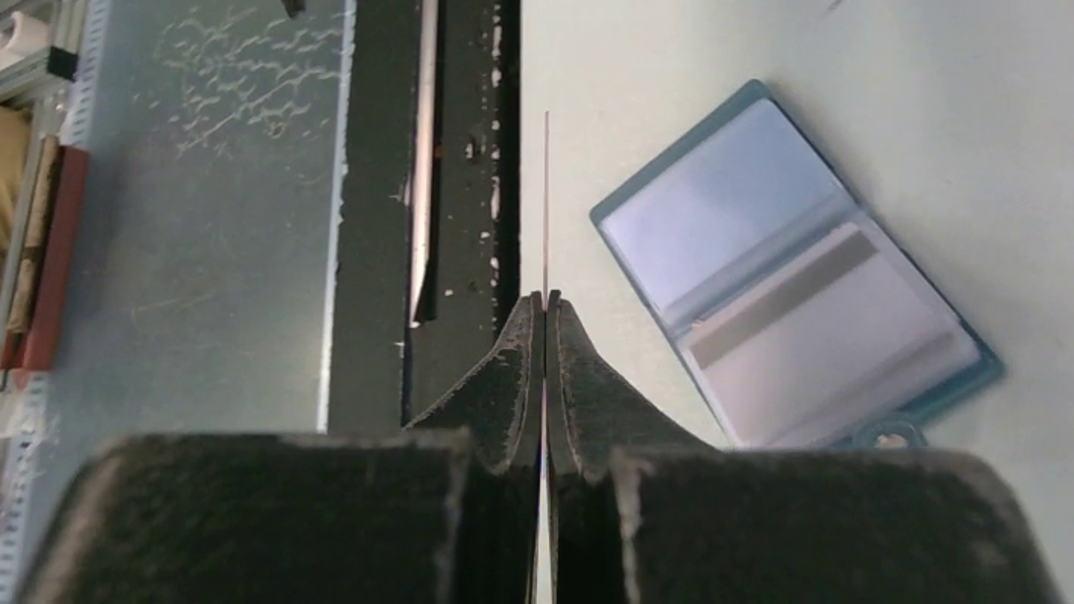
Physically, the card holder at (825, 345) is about 14.6 centimeters in length.
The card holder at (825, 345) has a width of 9.6 centimeters.
